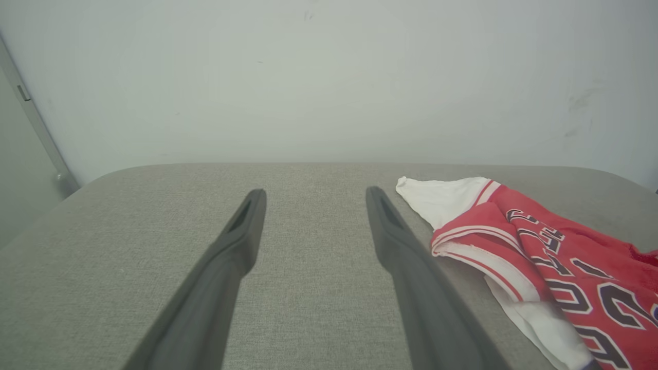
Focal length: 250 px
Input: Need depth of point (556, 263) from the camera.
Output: Measured from the camera, point (556, 263) is 22.5 centimetres away.
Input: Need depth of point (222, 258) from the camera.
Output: Measured from the camera, point (222, 258) is 7.1 centimetres away.
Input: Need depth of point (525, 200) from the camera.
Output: Measured from the camera, point (525, 200) is 31.2 centimetres away.
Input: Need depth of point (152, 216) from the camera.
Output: Measured from the camera, point (152, 216) is 33.6 centimetres away.
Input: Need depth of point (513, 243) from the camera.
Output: Measured from the camera, point (513, 243) is 24.9 centimetres away.
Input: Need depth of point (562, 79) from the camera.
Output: Measured from the camera, point (562, 79) is 61.6 centimetres away.
